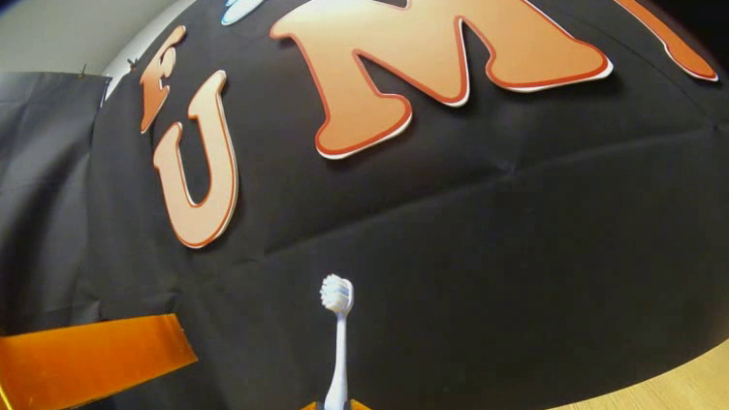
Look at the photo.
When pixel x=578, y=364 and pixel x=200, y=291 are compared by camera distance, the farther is pixel x=200, y=291.
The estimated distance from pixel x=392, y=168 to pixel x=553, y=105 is 0.203 m.
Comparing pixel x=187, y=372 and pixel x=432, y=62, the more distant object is pixel x=187, y=372.
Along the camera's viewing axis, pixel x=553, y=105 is 0.283 m out.
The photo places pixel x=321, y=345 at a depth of 0.386 m.
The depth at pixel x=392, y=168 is 0.356 m.
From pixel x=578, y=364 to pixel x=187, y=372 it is 0.680 m.
